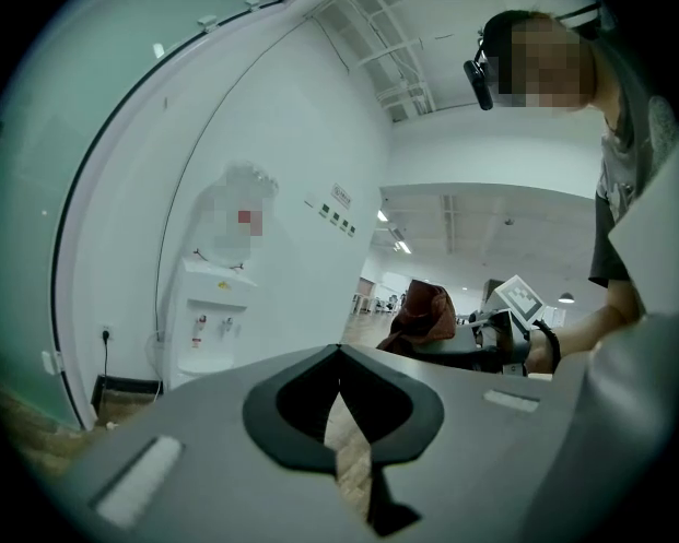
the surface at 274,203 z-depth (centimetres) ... 90.0
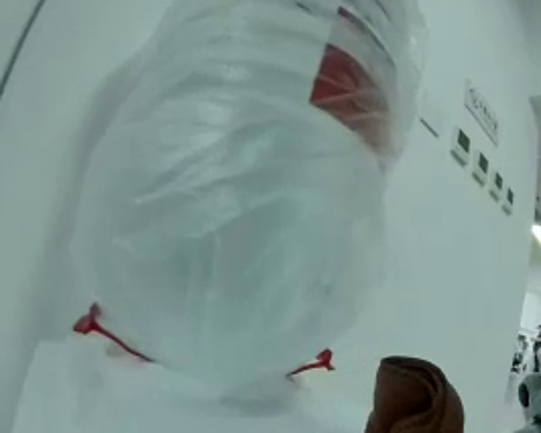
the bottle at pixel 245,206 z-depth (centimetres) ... 17.8
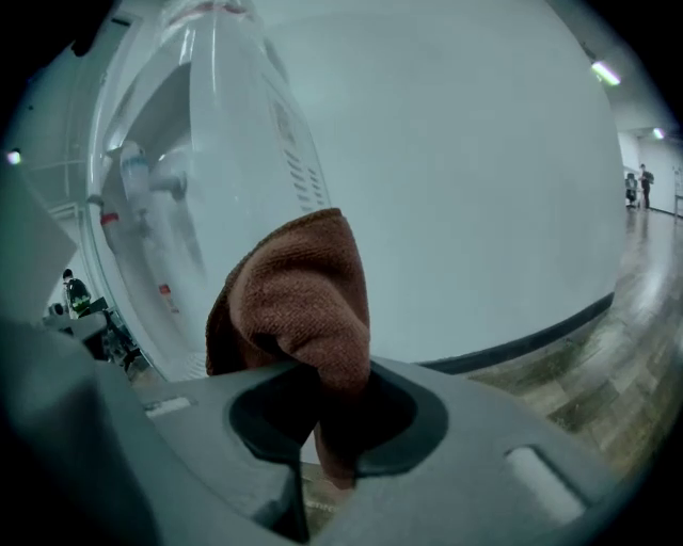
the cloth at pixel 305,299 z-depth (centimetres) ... 7.8
